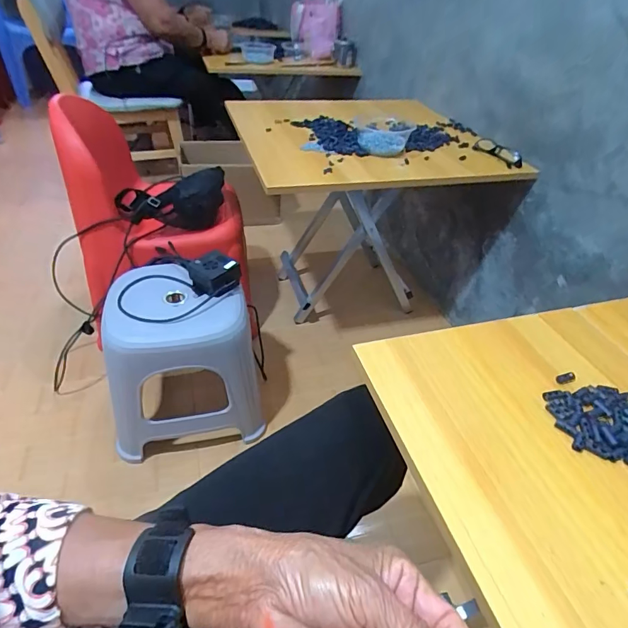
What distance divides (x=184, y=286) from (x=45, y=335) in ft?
1.921

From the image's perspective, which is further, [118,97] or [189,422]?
[118,97]

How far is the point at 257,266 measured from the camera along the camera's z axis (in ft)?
4.714

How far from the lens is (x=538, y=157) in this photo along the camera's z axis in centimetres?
98.4

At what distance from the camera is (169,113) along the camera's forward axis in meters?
1.621

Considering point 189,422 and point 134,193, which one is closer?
point 189,422

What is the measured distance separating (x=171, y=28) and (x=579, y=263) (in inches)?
58.67

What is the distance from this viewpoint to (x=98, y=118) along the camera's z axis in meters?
1.004

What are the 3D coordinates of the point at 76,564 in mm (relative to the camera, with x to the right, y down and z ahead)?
(-145, 153, 255)

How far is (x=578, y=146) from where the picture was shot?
2.996 feet

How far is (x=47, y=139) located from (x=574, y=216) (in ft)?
8.179

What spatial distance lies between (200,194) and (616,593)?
0.951 meters

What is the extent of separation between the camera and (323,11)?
186.3cm

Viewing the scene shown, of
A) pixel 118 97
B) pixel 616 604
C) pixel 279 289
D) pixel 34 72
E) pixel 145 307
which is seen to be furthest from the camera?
pixel 34 72

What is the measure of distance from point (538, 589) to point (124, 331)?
667 mm

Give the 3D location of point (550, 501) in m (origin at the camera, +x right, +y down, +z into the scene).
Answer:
(0.185, 0.147, 0.327)

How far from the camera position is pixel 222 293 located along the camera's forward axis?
814 millimetres

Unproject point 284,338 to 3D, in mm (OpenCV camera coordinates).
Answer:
(-82, 70, 1166)

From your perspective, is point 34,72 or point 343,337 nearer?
point 343,337

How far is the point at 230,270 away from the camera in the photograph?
2.655ft

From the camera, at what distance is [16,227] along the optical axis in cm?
140.1

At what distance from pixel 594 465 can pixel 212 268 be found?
661 mm

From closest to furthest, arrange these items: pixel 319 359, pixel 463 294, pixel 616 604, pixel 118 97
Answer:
pixel 616 604 → pixel 319 359 → pixel 463 294 → pixel 118 97
